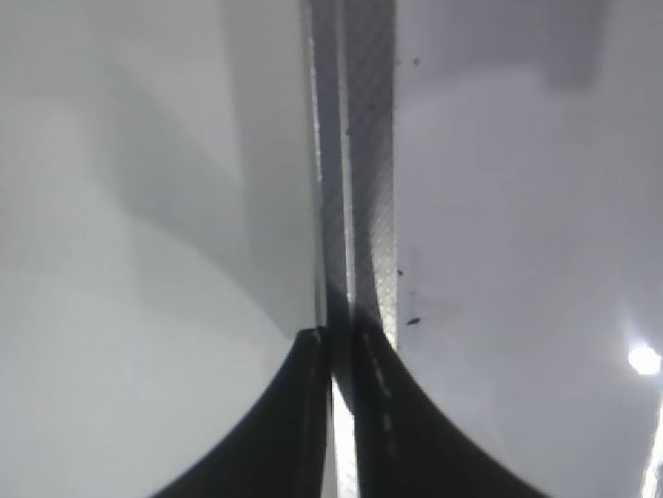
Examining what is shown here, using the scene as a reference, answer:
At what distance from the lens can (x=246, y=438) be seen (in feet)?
0.249

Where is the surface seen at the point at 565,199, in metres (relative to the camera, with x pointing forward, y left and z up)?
(0.120, -0.054, 0.011)

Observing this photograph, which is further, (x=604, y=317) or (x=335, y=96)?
(x=604, y=317)

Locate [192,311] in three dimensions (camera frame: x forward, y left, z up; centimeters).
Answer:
(12.6, 3.3, -1.5)

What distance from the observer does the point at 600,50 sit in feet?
0.353

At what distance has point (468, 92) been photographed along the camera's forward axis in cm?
10.8

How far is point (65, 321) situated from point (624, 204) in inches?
5.26

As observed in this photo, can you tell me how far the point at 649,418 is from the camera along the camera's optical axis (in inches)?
5.92

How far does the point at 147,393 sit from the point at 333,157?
7.7 centimetres

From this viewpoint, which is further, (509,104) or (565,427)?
(565,427)

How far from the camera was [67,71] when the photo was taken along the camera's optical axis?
10.1 cm

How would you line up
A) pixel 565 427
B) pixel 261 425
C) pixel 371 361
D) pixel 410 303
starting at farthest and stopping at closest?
pixel 565 427 > pixel 410 303 > pixel 371 361 > pixel 261 425

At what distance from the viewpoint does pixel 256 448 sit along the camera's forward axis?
0.073 meters

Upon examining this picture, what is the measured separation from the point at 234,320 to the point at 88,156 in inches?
1.95

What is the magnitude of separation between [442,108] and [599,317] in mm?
70

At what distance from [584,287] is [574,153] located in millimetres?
35

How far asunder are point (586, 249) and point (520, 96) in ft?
0.139

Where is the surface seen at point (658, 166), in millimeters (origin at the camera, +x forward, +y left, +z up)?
(120, -75, 19)

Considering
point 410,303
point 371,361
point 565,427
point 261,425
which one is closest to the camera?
point 261,425

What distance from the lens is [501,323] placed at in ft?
0.432

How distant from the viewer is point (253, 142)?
111 millimetres

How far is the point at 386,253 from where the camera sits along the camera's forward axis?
120 millimetres

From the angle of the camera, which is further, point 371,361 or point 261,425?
point 371,361
